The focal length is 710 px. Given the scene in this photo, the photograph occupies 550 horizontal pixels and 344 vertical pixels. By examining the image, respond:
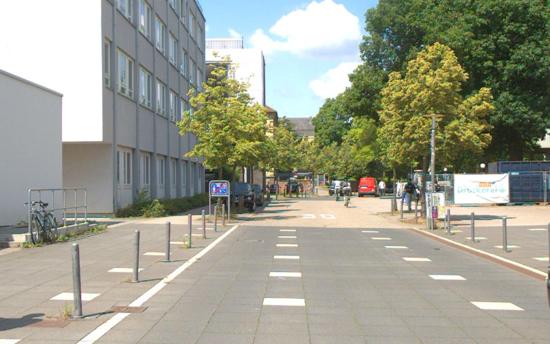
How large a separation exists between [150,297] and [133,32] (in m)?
27.6

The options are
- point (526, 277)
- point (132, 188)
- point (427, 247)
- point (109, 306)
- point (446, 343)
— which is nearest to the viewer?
point (446, 343)

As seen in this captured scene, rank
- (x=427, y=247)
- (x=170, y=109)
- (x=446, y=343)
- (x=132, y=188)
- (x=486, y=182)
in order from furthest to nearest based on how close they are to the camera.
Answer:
(x=170, y=109), (x=486, y=182), (x=132, y=188), (x=427, y=247), (x=446, y=343)

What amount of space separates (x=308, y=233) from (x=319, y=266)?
9.33 metres

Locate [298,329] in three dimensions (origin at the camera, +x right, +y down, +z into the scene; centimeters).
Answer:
(25, 162, 762)

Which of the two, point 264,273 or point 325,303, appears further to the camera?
point 264,273

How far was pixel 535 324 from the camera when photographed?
8095 millimetres

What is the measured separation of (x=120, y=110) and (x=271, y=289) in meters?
23.2

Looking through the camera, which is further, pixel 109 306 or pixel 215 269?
pixel 215 269

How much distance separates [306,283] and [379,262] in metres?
3.60

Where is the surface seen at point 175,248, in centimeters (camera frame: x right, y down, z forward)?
(-240, 176, 1701)

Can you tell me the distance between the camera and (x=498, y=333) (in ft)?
24.8

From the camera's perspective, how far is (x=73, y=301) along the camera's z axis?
9275 mm

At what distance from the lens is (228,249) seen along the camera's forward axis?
16.9m

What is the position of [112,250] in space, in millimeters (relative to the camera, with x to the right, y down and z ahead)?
(-3743, 1730, 16226)

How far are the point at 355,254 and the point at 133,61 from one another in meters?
22.7

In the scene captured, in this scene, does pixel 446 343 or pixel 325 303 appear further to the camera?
pixel 325 303

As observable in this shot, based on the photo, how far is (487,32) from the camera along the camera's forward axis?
5040cm

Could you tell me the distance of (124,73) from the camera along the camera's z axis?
34098mm

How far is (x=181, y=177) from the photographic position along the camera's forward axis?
49731mm

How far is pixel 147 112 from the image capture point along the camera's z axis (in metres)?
38.4

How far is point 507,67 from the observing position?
153 feet

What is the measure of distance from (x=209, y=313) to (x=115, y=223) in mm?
19667
